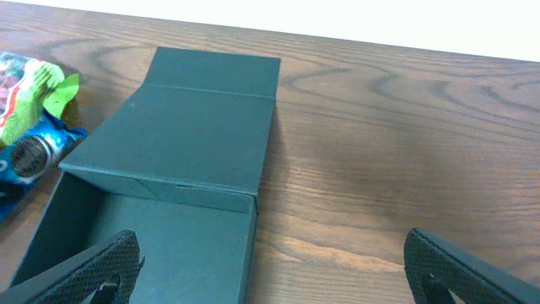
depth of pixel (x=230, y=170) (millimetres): 286
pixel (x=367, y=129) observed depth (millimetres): 380
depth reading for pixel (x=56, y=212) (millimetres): 268
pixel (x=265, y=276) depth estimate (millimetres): 302
